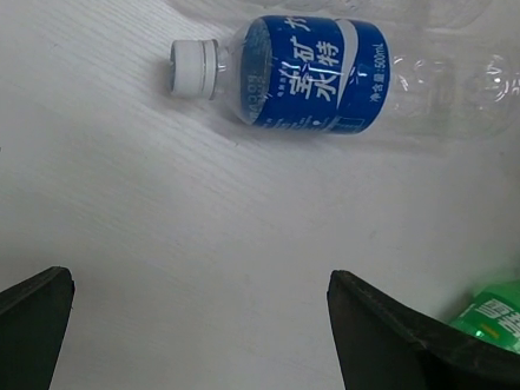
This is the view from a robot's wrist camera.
Which direction, left or right, aligns the end effector with the green bottle near (514, 316)? Answer: I'd say right.
Robot, how far forward along the gripper's axis is the green bottle near (514, 316) from your fingertips? Report lengths in inches. Answer: Around 3.0 inches forward.
